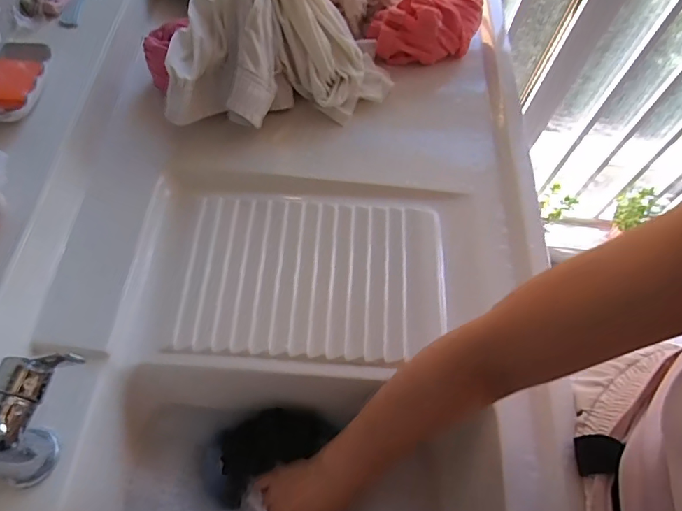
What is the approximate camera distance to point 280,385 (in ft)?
1.698

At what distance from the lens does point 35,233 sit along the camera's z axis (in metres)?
0.495

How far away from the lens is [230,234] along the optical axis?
57.6 centimetres

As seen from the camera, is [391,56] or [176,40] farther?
[391,56]

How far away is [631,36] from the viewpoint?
1.056m

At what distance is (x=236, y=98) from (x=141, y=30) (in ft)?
0.773

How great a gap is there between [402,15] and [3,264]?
0.571 m

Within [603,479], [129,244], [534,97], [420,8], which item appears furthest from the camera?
[534,97]

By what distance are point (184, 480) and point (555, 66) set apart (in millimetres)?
1108

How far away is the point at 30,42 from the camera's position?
23.07 inches

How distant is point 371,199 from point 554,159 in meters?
1.027

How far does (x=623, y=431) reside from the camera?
0.402 meters

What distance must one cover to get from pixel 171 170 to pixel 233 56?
0.159 meters

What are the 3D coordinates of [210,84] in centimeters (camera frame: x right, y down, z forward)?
(-15.6, -20.4, 56.2)

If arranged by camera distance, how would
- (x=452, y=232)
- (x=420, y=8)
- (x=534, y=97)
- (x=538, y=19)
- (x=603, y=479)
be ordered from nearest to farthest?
(x=603, y=479), (x=452, y=232), (x=420, y=8), (x=538, y=19), (x=534, y=97)

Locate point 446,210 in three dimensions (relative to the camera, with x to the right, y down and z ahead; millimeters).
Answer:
(129, -55, 596)

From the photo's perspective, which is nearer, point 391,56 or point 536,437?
point 536,437

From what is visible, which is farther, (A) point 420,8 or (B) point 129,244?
(A) point 420,8

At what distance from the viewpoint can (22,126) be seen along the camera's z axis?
1.725 ft

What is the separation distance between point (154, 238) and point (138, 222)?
0.027 metres

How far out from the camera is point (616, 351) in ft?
1.049

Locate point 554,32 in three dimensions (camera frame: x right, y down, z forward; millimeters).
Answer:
(456, -480, 1052)

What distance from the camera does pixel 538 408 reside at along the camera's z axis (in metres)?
0.481
